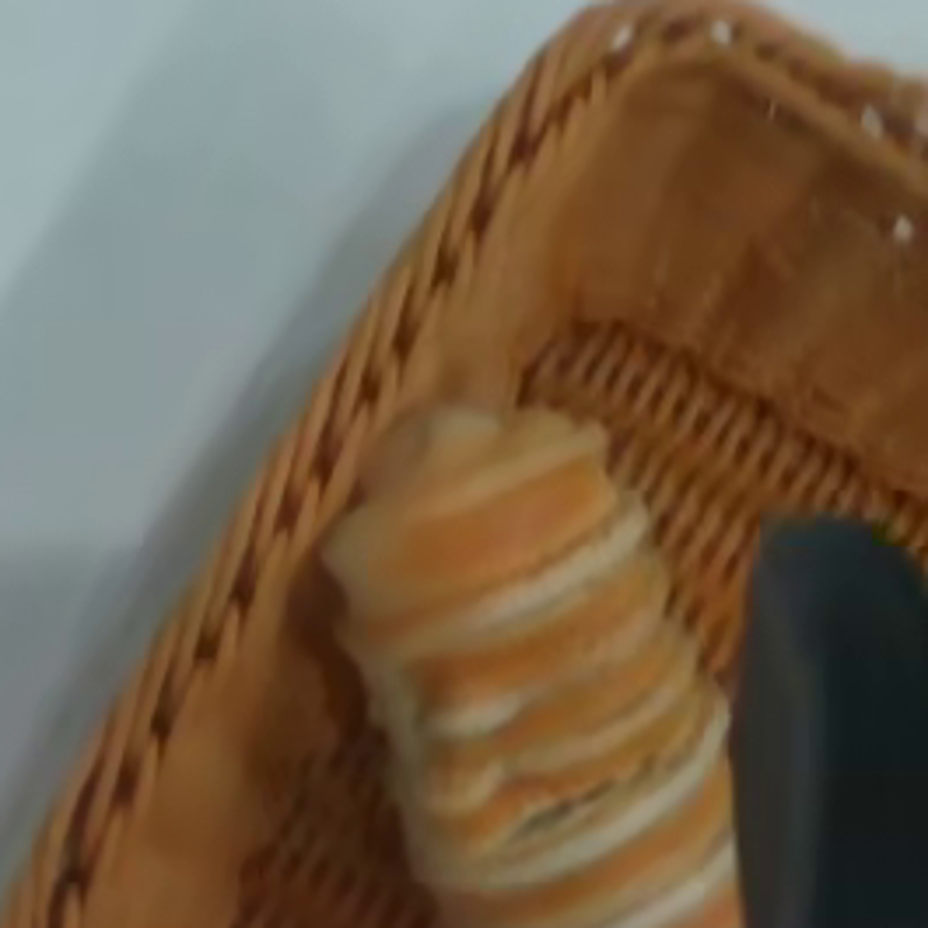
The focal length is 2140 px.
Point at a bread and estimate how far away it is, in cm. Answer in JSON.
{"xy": [555, 723], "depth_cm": 37.2}
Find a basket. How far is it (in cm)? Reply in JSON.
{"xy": [719, 239], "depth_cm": 43.2}
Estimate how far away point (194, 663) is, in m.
0.358
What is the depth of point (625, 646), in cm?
37.7
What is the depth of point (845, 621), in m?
0.108
